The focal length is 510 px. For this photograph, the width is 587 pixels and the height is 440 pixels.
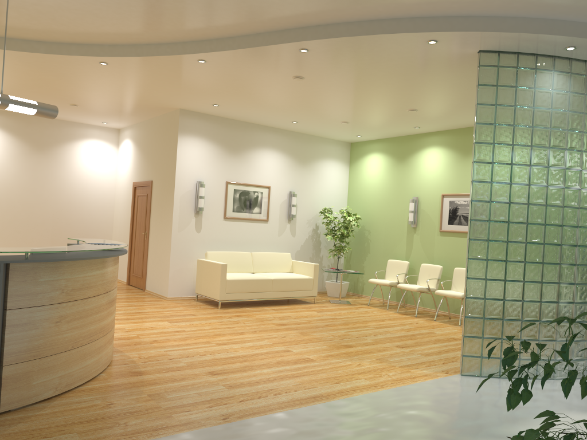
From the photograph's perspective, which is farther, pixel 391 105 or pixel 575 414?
pixel 391 105

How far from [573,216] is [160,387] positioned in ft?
14.5

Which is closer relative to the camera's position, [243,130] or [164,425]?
[164,425]

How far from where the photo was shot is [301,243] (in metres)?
10.6

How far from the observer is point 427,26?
15.9 feet

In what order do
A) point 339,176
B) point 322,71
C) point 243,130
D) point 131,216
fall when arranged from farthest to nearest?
1. point 339,176
2. point 131,216
3. point 243,130
4. point 322,71

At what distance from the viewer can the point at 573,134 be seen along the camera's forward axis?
5.32 m

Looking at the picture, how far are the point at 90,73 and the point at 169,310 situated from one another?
363cm

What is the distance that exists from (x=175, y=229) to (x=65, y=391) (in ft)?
16.4

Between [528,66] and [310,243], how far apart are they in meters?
6.22

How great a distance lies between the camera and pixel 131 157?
35.1 feet

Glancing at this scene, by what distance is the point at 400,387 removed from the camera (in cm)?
469

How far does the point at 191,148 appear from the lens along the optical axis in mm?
9021

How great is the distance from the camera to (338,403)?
13.6 ft

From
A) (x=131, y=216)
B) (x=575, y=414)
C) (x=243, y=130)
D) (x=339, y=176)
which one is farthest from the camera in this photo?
(x=339, y=176)

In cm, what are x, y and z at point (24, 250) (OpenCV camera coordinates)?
(-192, 22, 362)

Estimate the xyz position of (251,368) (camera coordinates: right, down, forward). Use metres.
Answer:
(-0.41, 1.46, 5.02)

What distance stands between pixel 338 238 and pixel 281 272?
4.99ft

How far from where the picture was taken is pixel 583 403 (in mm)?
4550

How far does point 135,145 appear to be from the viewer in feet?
34.6

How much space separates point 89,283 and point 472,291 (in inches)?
145

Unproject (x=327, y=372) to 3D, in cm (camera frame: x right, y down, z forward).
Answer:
(33, 151, 503)
